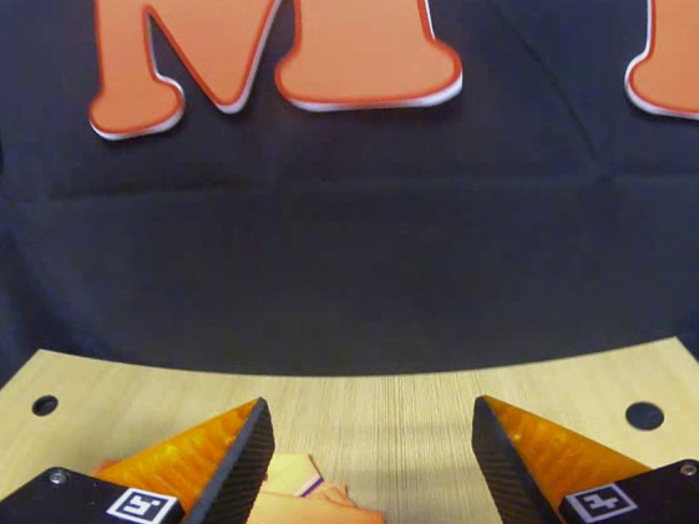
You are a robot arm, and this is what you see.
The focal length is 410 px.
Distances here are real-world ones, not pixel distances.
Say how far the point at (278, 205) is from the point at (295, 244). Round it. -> 5 cm
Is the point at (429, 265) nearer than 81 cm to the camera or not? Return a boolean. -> true
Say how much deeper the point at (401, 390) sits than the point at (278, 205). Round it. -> 11 cm
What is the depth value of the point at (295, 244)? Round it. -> 38 cm
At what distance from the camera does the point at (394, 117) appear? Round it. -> 30 cm
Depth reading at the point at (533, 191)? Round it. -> 32 cm
